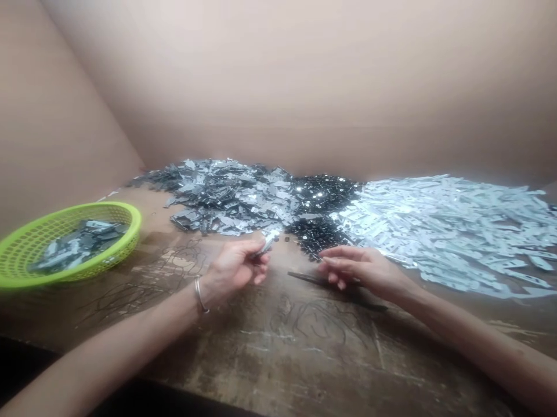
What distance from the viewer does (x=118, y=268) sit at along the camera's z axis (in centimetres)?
30.6

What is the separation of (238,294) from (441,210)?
0.506 meters

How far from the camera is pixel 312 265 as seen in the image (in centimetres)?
34.6

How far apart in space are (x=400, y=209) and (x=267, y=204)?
297 millimetres

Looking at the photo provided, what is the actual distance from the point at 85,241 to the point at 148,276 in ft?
0.586

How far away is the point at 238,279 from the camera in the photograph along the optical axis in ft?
0.768

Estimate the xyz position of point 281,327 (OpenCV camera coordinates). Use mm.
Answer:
(3, 221, 259)

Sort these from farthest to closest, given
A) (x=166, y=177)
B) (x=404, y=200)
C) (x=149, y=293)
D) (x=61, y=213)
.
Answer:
(x=166, y=177)
(x=404, y=200)
(x=61, y=213)
(x=149, y=293)

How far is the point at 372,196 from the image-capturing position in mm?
525

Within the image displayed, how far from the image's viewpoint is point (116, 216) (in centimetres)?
37.0

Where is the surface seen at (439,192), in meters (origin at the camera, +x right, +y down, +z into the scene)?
(0.409, -0.056, 0.536)

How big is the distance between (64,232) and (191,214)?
267 millimetres

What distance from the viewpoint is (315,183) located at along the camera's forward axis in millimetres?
529

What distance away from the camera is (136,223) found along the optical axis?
1.009ft

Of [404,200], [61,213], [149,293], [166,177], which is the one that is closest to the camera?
[149,293]

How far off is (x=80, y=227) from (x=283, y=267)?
1.502ft

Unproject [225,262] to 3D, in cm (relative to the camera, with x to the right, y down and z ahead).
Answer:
(-6.9, 9.2, 22.6)

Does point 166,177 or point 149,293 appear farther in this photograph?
point 166,177

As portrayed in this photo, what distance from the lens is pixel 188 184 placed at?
49.5 cm

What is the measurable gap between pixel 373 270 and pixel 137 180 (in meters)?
0.701

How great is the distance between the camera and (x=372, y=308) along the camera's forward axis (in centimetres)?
29.5

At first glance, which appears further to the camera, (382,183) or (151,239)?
(382,183)
